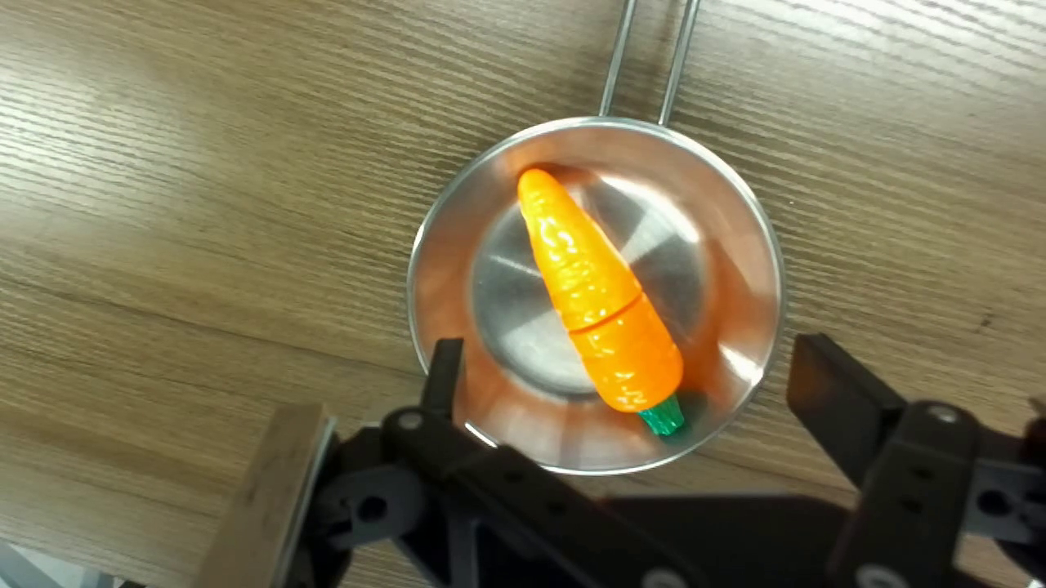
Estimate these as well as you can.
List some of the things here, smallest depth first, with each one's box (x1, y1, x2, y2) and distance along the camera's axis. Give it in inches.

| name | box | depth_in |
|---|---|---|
| orange toy carrot | [518, 169, 683, 434] | 8.5 |
| silver metal pan | [407, 0, 785, 474] | 9.3 |

